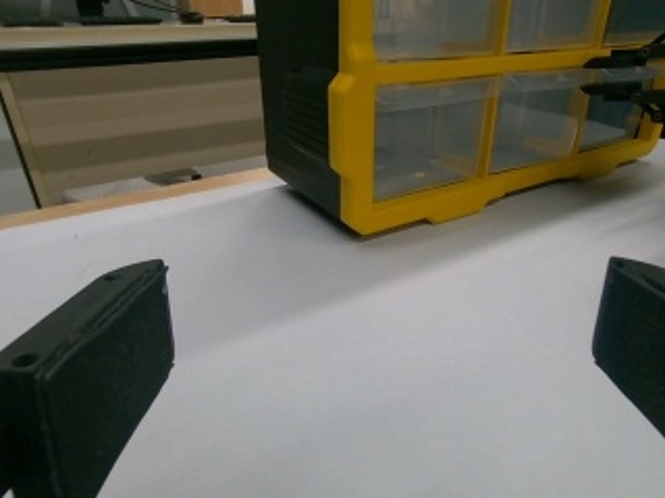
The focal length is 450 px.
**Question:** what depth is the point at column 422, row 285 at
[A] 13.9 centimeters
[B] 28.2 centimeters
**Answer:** B

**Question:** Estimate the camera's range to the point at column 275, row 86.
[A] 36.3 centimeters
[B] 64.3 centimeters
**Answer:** A

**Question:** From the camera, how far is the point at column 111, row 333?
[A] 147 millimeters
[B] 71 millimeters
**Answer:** B

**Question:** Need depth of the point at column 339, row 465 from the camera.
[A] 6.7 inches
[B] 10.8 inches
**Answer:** A

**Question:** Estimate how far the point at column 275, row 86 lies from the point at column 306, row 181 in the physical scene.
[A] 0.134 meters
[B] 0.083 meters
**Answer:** B

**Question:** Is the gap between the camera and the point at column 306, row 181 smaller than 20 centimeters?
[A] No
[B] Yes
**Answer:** A

